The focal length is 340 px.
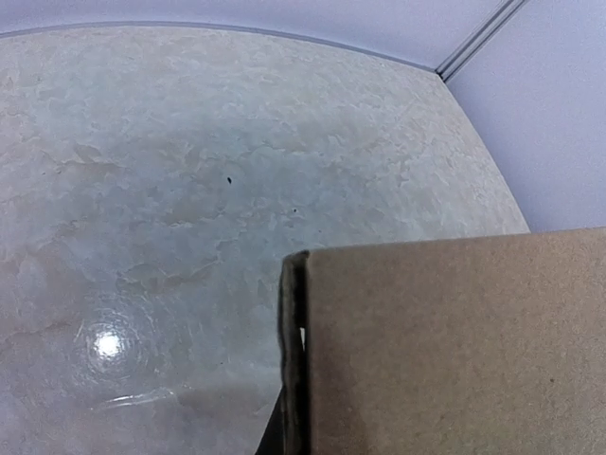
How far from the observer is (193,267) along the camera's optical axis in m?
0.245

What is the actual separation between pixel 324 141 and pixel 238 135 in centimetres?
10.2

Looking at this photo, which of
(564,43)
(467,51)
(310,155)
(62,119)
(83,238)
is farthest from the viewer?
(467,51)

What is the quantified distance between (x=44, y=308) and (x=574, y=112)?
2.632ft

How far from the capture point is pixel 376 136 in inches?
16.60

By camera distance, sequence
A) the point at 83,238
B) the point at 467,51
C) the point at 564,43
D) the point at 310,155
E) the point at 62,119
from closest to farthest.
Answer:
the point at 83,238
the point at 62,119
the point at 310,155
the point at 564,43
the point at 467,51

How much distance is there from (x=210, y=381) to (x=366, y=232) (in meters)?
0.208

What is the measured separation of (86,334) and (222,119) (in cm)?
23.5

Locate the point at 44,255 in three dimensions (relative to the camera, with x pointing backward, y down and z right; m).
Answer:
(-0.194, 0.020, -0.190)

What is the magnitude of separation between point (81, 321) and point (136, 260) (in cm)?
6.3

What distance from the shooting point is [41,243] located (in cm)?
19.5

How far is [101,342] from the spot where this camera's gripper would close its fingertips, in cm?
17.1

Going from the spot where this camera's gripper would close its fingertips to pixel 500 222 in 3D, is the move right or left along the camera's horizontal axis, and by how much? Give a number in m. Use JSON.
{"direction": "right", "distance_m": 0.320}

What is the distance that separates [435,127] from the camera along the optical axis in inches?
20.23

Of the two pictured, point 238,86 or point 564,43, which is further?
point 564,43

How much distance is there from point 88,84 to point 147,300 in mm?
227

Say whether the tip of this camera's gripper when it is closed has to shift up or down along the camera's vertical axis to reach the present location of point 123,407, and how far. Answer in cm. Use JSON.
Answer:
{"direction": "down", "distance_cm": 6.8}

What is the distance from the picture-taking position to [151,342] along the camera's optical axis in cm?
20.7

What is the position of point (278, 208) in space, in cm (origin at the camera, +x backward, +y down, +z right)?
(-30.4, -1.8, -2.3)

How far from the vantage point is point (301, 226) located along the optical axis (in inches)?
12.06

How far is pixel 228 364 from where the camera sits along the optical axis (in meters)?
0.225

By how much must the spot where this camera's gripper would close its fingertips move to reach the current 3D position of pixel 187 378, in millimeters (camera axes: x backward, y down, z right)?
(-113, 54, -82)

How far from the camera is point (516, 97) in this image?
0.569 metres

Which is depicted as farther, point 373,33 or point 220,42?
point 373,33

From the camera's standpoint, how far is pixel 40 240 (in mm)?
196

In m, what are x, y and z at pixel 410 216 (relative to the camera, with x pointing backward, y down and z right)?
(-0.381, -0.014, 0.125)

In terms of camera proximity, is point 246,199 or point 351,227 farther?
point 351,227
